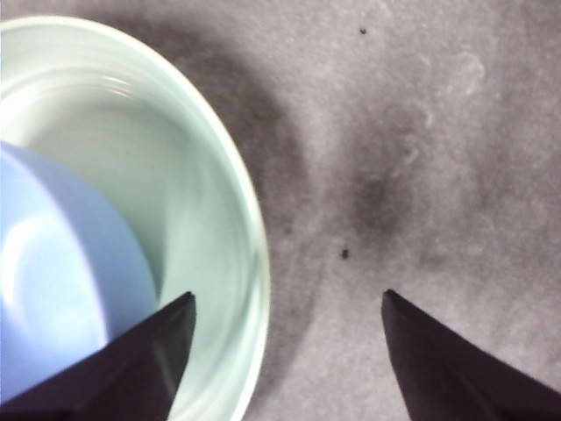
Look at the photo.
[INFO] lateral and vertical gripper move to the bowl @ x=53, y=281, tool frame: 4.2 in left, 0.9 in down
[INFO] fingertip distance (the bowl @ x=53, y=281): 4.8 in
